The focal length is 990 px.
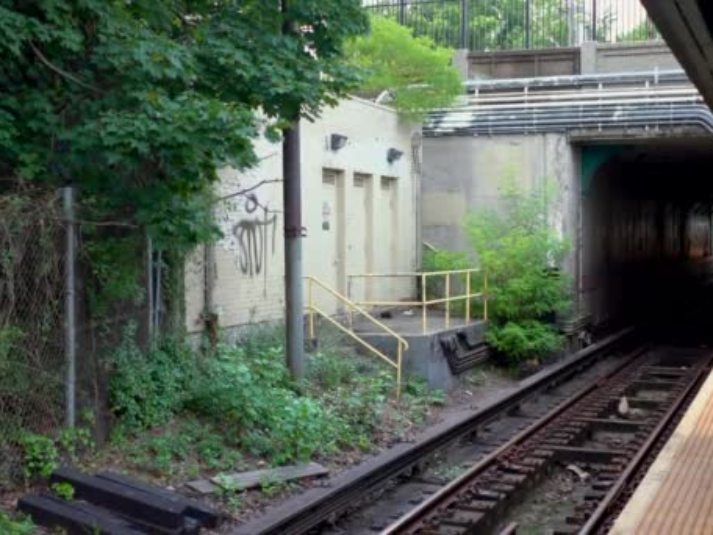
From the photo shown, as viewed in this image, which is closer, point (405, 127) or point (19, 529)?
point (19, 529)

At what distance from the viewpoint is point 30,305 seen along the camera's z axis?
28.2 feet

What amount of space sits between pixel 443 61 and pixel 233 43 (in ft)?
40.1

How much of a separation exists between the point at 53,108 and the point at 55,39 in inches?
26.1

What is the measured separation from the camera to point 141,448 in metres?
9.67

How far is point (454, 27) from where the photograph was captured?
39.7 metres

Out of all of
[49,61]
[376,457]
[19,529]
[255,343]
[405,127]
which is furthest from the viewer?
[405,127]

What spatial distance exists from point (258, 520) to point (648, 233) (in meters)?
31.5

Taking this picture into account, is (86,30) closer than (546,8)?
Yes

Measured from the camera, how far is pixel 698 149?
2557 centimetres

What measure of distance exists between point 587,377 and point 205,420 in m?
11.4

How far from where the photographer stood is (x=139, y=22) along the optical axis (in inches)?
368

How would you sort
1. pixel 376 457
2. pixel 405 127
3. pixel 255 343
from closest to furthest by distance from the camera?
pixel 376 457 < pixel 255 343 < pixel 405 127

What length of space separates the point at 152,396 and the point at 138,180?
2.40m

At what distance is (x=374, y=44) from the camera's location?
21730 mm

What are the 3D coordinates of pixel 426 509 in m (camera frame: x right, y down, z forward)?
(0.69, 2.41, 9.94)

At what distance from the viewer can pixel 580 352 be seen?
21854mm

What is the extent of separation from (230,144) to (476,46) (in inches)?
1470

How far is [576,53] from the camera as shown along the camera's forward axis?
28578 mm

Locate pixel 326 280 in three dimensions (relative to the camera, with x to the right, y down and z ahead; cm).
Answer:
(-55, 24, 1787)

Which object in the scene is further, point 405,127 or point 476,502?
point 405,127

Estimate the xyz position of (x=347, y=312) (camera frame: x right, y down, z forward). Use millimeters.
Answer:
(-155, 799, 17833)

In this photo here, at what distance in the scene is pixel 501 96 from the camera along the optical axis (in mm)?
23727
